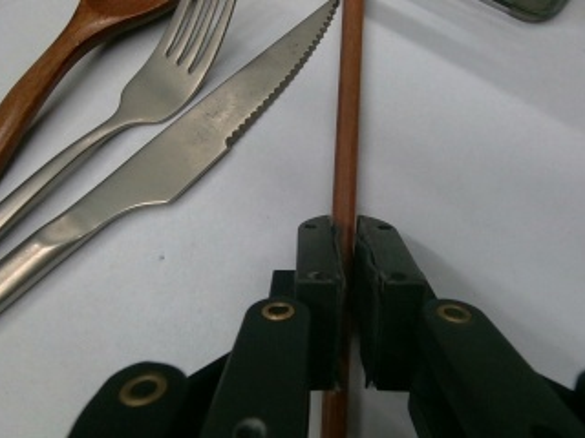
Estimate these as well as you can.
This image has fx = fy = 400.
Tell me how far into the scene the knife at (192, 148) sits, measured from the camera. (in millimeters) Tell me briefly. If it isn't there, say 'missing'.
Close to 125 millimeters.
